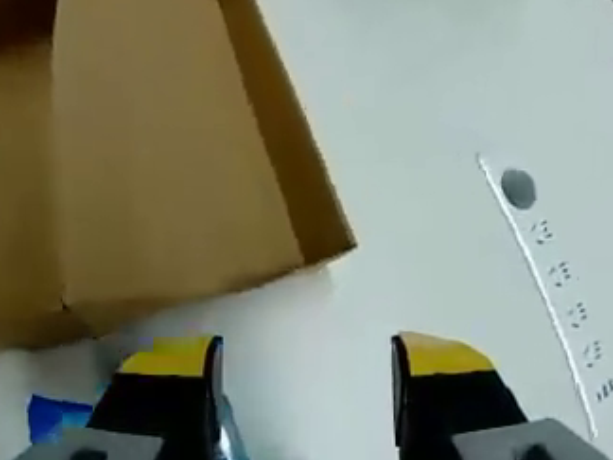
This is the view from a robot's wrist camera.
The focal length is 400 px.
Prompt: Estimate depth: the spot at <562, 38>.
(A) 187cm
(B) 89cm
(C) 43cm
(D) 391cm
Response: (C) 43cm

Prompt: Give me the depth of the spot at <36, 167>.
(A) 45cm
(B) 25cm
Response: (B) 25cm

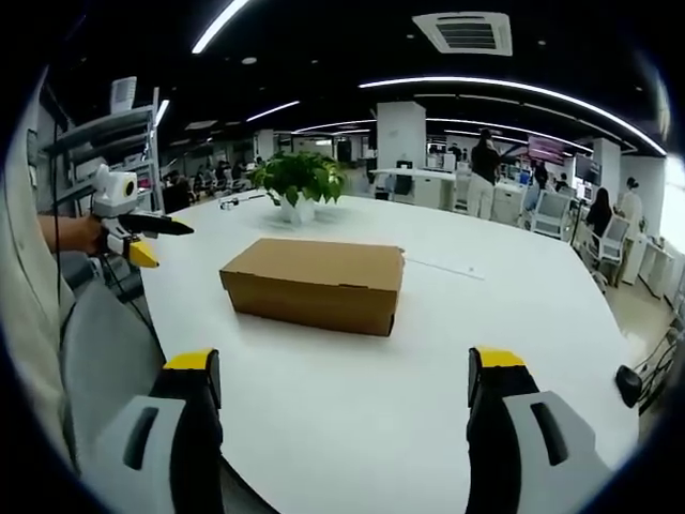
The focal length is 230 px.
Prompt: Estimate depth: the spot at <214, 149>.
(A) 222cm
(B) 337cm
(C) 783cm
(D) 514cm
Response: (D) 514cm

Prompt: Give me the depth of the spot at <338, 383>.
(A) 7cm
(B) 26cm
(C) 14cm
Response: (B) 26cm

